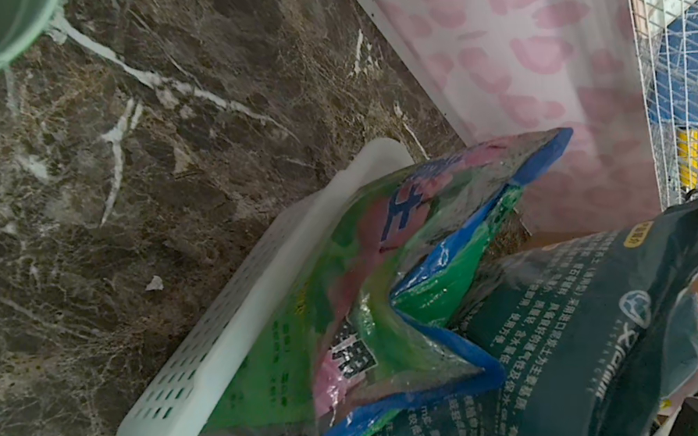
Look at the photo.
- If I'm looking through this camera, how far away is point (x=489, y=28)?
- 53.8 centimetres
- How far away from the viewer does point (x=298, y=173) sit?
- 44.1 centimetres
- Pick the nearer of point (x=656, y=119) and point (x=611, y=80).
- Point (x=656, y=119)
